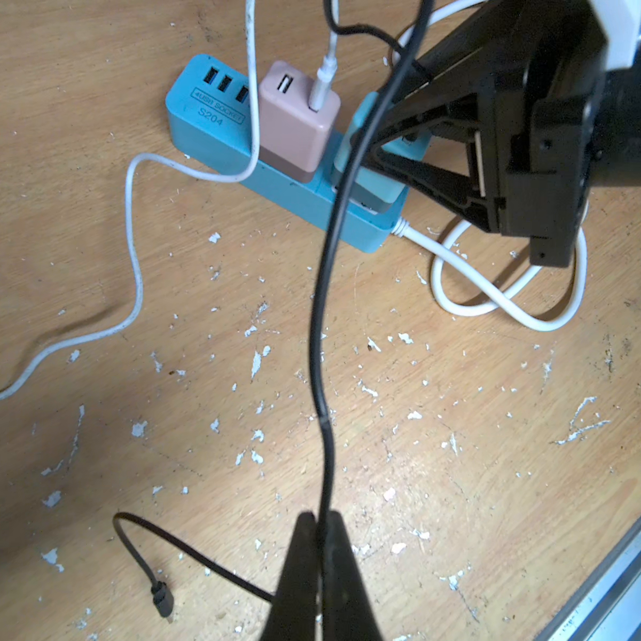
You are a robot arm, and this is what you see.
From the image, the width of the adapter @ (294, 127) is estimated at 38 mm.
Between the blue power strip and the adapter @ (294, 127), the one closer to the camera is the adapter.
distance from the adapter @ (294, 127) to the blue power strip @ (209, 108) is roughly 66 mm
